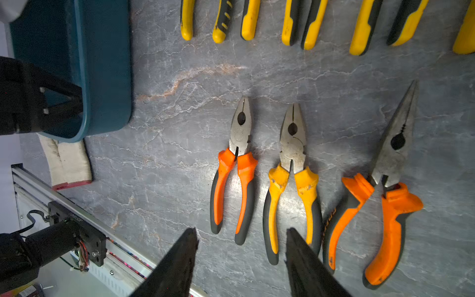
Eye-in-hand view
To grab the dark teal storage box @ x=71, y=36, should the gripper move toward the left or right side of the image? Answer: left
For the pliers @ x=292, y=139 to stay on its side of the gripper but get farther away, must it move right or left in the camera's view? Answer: right
